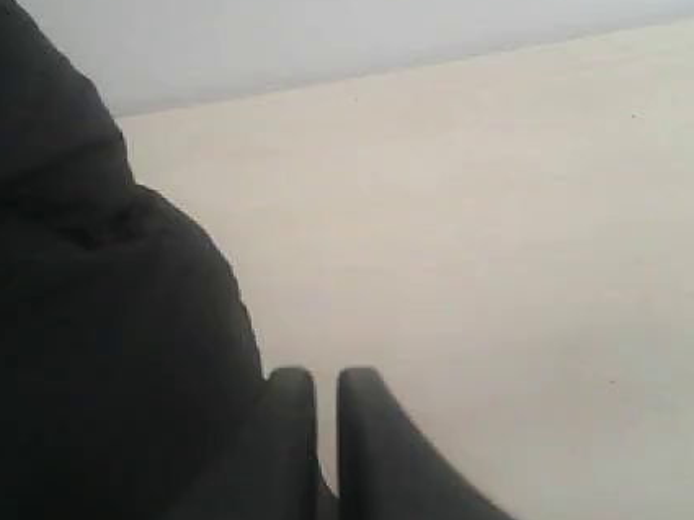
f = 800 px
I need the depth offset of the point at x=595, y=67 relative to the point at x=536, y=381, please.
27.0 cm
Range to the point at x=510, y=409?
36.4 cm
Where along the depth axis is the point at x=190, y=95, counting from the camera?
66.6 cm
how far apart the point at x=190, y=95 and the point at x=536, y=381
41.1 cm
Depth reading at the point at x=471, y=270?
44.9 cm
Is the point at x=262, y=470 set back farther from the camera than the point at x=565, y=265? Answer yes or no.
no
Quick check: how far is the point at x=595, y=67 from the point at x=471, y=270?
28.5 cm
